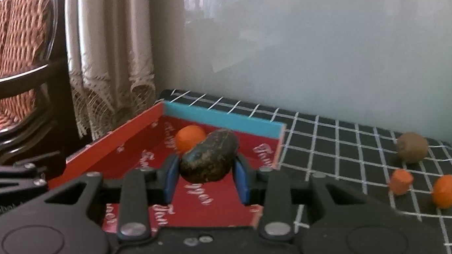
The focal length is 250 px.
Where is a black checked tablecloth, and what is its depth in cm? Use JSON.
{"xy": [343, 141], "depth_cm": 34.2}
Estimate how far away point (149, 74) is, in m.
0.570
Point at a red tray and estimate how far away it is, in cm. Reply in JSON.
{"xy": [133, 130], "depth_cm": 28.2}
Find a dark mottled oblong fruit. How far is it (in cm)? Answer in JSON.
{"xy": [209, 156], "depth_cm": 12.6}
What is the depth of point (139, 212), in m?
0.065
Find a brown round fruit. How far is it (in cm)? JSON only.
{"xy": [412, 147], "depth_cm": 25.5}
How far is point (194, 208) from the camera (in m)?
0.228
